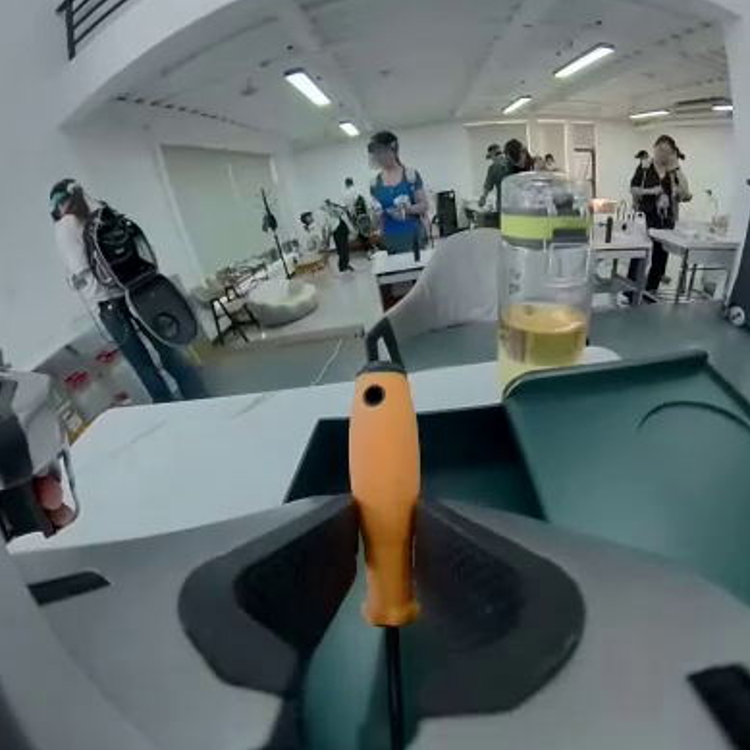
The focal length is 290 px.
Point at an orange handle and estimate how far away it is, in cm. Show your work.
Position in the image: (388, 484)
Edge pixels: (353, 493), (419, 493)
Apparent size = 419 - 353 = 66 px
Actual size: about 2.3 cm
Depth = focal length * actual size / apparent size = 290 * 2.3 / 66 = 10.1 cm
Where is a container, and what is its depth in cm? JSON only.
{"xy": [546, 292], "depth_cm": 16.3}
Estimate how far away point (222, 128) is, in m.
3.274
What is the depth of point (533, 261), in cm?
15.6
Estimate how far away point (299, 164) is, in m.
5.146
